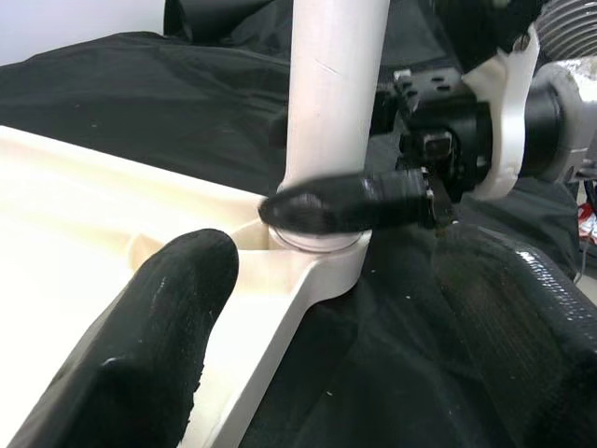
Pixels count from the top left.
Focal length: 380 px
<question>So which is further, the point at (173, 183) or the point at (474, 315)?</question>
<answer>The point at (173, 183)</answer>
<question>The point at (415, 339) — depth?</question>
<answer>19.5 cm</answer>
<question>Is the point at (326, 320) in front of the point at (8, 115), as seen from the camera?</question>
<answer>Yes</answer>
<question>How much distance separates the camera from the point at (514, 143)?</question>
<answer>15.2 cm</answer>
